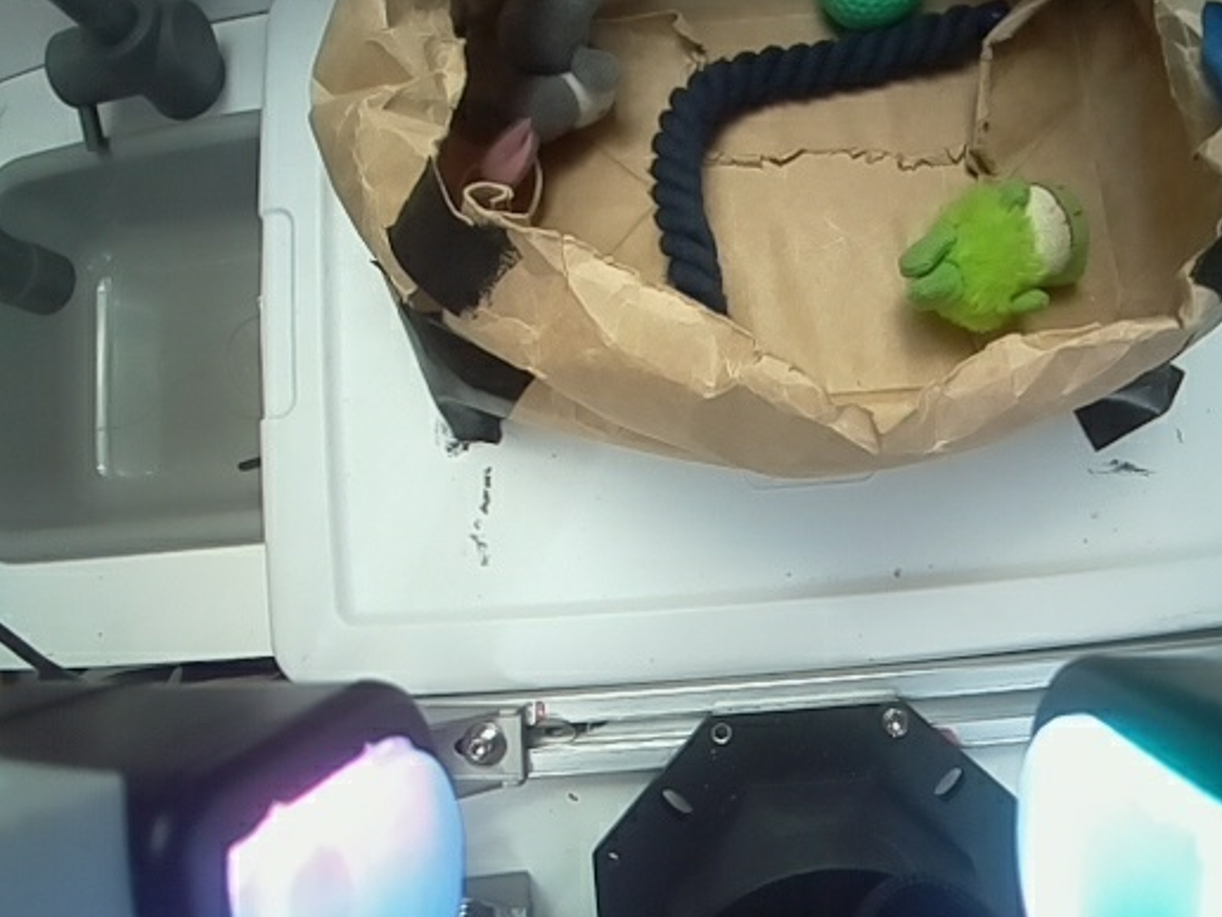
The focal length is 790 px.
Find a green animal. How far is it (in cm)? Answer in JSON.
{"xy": [998, 257], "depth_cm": 25.3}
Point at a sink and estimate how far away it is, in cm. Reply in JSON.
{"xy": [114, 347], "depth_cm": 33.1}
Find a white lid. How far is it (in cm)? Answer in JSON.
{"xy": [820, 548], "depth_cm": 28.3}
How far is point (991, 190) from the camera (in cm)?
26.0
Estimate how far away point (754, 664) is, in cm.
28.0
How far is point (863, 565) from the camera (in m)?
0.282
